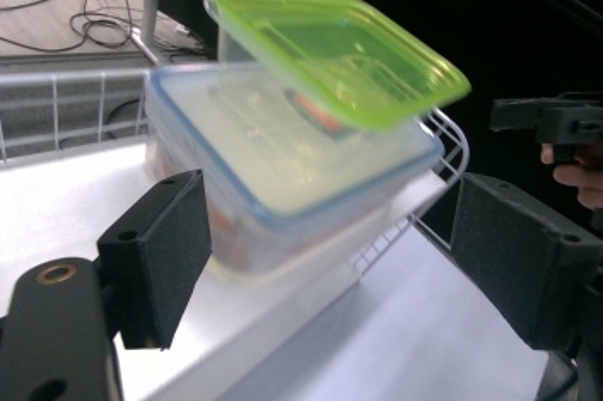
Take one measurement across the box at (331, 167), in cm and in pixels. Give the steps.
Real span ≈ 18.9 cm
Edge pixels: (154, 167), (431, 167)
Span in the image = 431 - 154 = 277 px
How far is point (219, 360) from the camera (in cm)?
36.5
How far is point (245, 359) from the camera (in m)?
0.38
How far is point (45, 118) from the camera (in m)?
1.31
